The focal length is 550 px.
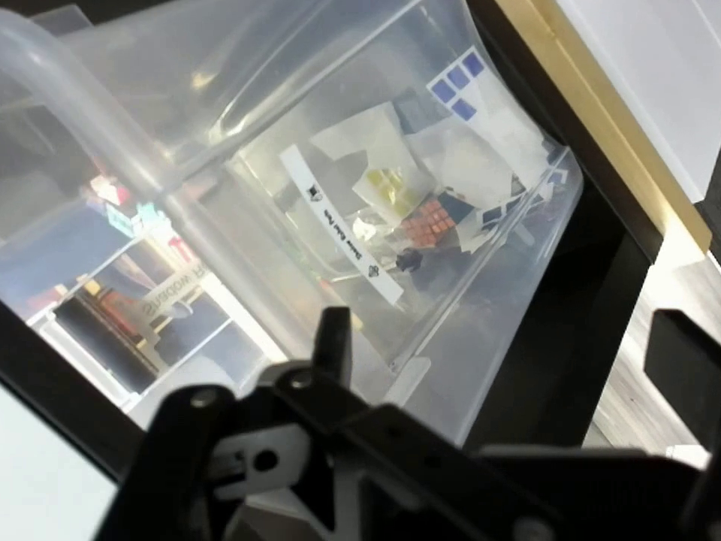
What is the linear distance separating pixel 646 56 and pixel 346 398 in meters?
0.498

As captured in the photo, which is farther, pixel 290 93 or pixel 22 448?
pixel 290 93

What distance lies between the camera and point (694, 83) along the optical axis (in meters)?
0.529

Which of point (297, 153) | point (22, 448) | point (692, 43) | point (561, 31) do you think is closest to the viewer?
point (22, 448)

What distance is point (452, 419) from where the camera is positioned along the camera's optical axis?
0.268 metres

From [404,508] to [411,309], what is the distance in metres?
0.201

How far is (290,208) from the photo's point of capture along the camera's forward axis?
0.255 meters

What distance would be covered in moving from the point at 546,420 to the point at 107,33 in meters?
0.293

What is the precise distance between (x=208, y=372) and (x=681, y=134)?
0.439 meters

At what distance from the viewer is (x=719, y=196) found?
1257 millimetres

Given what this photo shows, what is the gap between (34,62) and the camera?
19.3 cm

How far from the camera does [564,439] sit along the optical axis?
1.041ft

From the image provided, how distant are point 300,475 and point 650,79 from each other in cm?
48.8

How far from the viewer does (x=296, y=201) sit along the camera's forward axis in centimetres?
26.0

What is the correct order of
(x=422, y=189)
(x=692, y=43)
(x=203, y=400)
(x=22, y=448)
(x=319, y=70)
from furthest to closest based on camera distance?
1. (x=692, y=43)
2. (x=422, y=189)
3. (x=319, y=70)
4. (x=22, y=448)
5. (x=203, y=400)

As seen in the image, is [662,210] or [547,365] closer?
[547,365]

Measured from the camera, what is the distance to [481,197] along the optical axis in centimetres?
35.4

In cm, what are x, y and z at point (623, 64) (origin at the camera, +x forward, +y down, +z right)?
(44.3, -17.1, 21.8)

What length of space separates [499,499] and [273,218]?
0.598 ft

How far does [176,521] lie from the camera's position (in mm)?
80

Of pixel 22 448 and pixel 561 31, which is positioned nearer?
pixel 22 448

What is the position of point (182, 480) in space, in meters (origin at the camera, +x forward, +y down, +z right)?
(0.088, 0.033, -0.028)

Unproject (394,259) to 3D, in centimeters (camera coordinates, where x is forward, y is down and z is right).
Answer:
(29.4, -0.6, 1.9)
